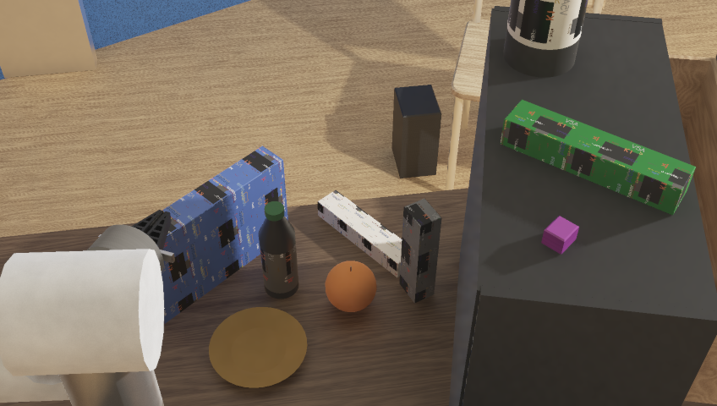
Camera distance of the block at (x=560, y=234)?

0.82 metres

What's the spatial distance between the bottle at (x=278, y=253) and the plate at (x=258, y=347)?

0.15 metres

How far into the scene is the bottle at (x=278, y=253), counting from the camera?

1.33 metres

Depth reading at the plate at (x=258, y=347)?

1.33 metres

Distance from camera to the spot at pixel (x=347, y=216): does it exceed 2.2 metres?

no

